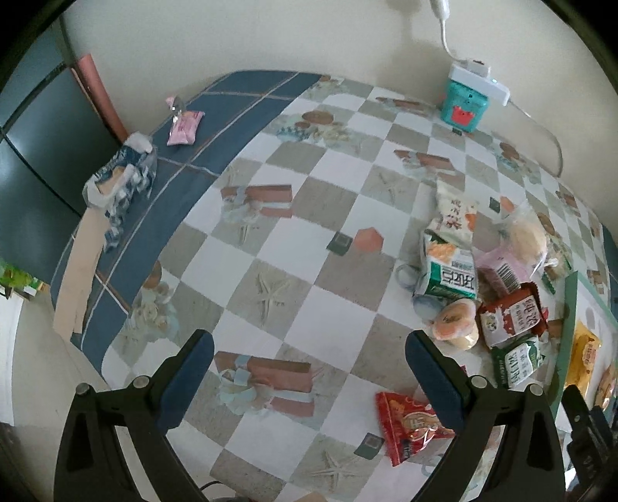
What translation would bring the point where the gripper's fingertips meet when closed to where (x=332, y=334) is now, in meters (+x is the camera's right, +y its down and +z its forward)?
(0.022, 0.027, 0.076)

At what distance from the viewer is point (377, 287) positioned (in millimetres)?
222

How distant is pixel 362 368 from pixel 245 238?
6.99 inches

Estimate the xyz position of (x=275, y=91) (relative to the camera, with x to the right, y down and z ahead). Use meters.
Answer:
(-0.067, -0.353, 0.383)

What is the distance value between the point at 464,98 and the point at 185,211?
474mm

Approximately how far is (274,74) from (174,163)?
1.116 ft

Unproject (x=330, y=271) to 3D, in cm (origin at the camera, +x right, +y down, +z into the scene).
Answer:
(2.1, 0.6, 23.1)

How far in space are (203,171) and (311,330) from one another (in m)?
0.261

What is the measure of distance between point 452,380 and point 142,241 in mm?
341

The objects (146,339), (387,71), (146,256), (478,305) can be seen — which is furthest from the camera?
(387,71)

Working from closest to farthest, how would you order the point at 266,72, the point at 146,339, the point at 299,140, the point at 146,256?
the point at 146,339 → the point at 146,256 → the point at 299,140 → the point at 266,72

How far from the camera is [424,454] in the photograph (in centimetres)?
15.1

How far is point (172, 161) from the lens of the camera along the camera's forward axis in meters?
0.315

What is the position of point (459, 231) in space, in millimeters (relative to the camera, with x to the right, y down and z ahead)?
(166, -37, 220)

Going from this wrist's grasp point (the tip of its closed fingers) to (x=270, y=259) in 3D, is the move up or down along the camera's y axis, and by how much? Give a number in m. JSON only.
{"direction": "up", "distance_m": 0.041}

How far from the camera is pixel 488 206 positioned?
0.253 m

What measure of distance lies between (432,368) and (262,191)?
0.257 meters

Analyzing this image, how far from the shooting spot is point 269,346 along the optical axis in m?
0.205

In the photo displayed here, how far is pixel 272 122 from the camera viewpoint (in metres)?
0.333

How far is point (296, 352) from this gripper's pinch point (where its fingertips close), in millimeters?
84

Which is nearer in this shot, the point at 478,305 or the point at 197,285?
the point at 478,305

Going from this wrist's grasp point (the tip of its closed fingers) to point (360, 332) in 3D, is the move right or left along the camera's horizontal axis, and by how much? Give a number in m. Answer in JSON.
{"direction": "right", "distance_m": 0.048}

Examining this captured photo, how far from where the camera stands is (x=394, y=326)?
0.206 meters

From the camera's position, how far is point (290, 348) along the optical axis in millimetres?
204

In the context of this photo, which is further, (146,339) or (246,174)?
(246,174)

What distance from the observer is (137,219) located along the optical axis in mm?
274
